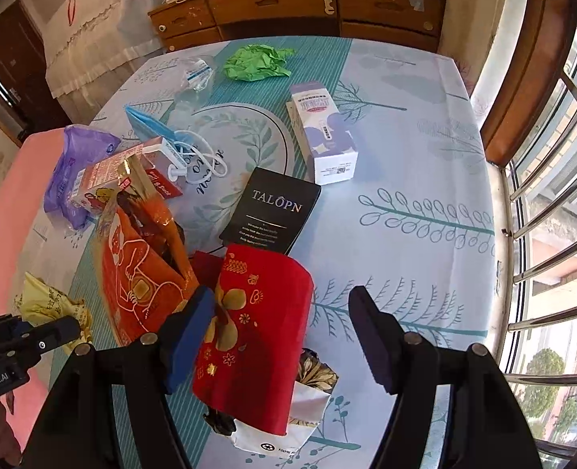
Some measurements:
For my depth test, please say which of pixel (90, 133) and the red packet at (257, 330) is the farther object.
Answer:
pixel (90, 133)
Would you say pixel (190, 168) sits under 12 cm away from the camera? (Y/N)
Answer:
N
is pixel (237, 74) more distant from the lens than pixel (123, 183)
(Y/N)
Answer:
Y
